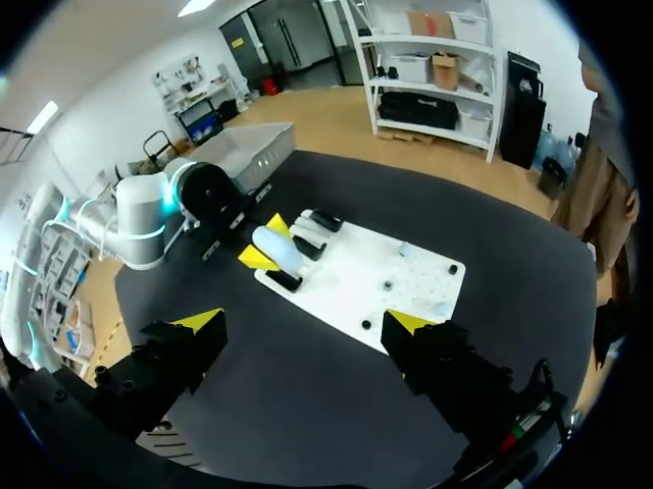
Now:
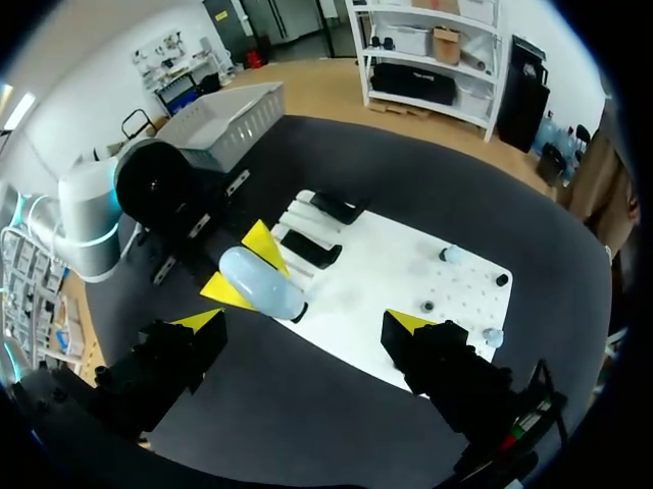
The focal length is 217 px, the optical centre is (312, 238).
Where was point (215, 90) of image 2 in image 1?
[234, 117]
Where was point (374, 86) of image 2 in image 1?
[382, 114]
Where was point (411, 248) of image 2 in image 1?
[379, 247]
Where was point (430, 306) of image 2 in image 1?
[390, 286]
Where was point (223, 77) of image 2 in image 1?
[241, 104]
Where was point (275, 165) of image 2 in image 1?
[287, 191]
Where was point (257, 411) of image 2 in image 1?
[262, 365]
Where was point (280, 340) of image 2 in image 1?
[283, 311]
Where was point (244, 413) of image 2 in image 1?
[251, 368]
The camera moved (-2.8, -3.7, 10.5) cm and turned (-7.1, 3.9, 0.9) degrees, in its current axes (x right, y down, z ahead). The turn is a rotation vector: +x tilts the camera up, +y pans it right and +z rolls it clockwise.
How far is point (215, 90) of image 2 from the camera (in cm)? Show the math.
In image 1: (234, 117)
Lens distortion: too large to triangulate
Depth by eye ≈ 317.7 cm
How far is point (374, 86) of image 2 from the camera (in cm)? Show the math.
In image 1: (382, 114)
Lens distortion: too large to triangulate
Depth by eye ≈ 151.4 cm
